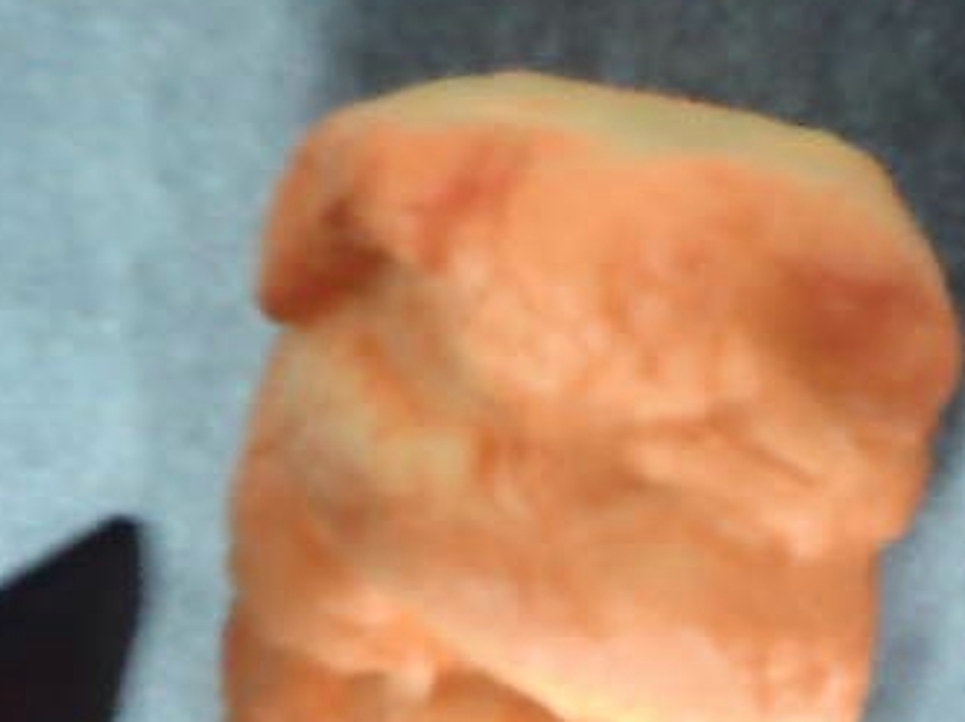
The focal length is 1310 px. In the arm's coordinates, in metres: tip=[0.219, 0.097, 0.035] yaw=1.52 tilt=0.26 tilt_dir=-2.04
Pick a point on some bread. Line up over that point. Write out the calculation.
Bread: pixel (586, 562)
Spot straight below the gripper: (574, 551)
Error right in the picture ≈ 0.008 m
Error up in the picture ≈ 0.017 m
Picture right, in the arm's axes = (cos(yaw), sin(yaw)) = (cos(1.52), sin(1.52)) = (0.051, 0.999)
Picture up, in the arm's axes = (-sin(yaw), cos(yaw)) = (-0.999, 0.051)
Move = error right * picture right + error up * picture up = 0.008 * (0.051, 0.999) + 0.017 * (-0.999, 0.051) = (-0.017, 0.009) m
Target = tip + move = (0.219, 0.097) + (-0.017, 0.009) = (0.202, 0.106) m
Distance to move = sqrt((-0.017)^2 + 0.009^2) = 0.019 m
Lined up before moving (within 0.02 m)? 0.019 < 0.02, so yes
